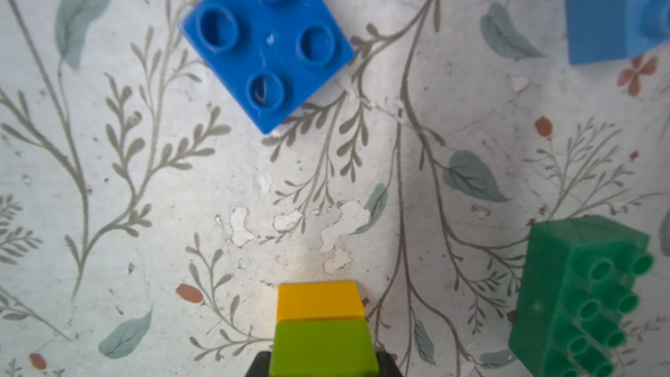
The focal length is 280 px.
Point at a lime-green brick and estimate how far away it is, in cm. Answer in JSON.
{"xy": [322, 355], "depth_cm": 8.6}
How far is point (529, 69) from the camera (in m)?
0.099
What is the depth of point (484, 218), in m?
0.117
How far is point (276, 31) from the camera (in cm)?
7.4
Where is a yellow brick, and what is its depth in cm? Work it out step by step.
Location: (318, 305)
Edge pixels: (277, 303), (360, 299)
Span in pixels = √((360 − 277)² + (303 − 299)²) = 83 px
Actual span ≈ 3.2 cm
Distance from the camera = focal length × actual span ÷ span in pixels = 280 × 3.2 ÷ 83 = 10.8 cm
